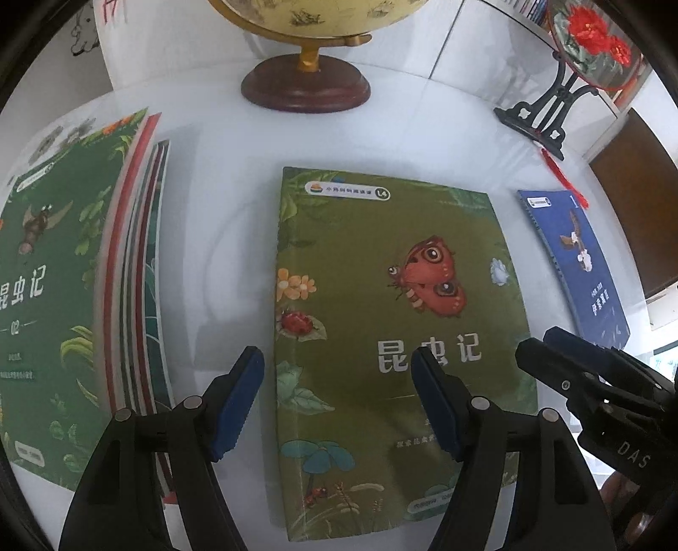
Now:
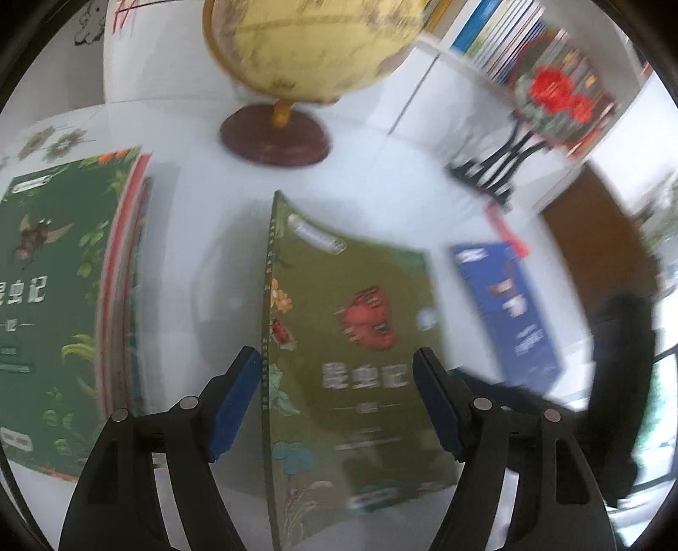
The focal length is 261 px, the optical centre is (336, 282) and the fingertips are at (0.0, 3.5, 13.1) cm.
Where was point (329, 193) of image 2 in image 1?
[372, 138]
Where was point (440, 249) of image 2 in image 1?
[502, 193]
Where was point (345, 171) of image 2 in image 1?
[387, 117]
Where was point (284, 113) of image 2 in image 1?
[311, 59]
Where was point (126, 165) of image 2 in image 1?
[132, 128]
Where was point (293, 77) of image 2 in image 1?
[316, 8]
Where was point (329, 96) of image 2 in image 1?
[359, 34]
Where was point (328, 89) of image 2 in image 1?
[358, 19]
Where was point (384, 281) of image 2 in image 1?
[445, 229]
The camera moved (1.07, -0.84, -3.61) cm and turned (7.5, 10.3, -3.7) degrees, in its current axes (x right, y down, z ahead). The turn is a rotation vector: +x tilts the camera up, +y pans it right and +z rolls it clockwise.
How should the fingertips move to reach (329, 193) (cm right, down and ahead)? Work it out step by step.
In image 1: (372, 138)
Lens distortion: too large to triangulate
Depth ~ 25.9 cm
Right of the camera ~ -0.7 cm
Down from the camera ~ -9.3 cm
Offset = (right, down, depth) - fingertips = (-0.7, -9.3, 25.9) - (0.0, 3.5, 13.1) = (-0.7, -12.8, 12.8) cm
Between the fingers? no
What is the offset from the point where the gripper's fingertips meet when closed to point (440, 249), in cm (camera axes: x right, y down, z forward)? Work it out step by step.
In image 1: (502, 193)
Lens distortion: too large to triangulate
Depth ~ 28.1 cm
Right of the camera ~ 11.9 cm
Down from the camera ~ -3.8 cm
Offset = (right, down, depth) - fingertips = (11.9, -3.8, 28.1) - (0.0, 3.5, 13.1) = (11.9, -7.3, 15.0) cm
Between the fingers? no
